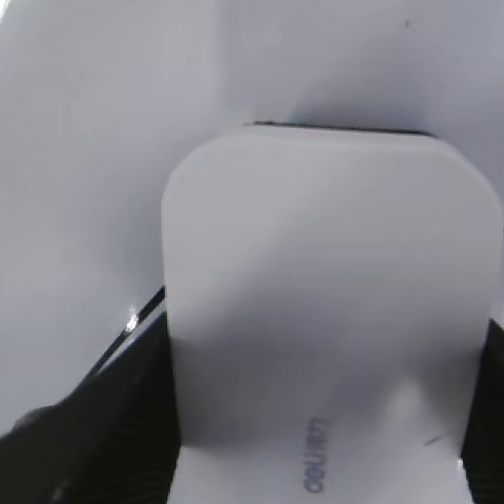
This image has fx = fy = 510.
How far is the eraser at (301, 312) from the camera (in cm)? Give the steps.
True size: about 6.1 cm
Opposite edges: (167, 312), (488, 312)
Apparent size = 488 - 167 = 321 px
Distance from the camera = focal length * true size / apparent size = 510 * 6.1 / 321 = 9.7 cm
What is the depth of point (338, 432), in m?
0.11
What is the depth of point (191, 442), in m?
0.11
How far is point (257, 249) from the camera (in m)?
0.09
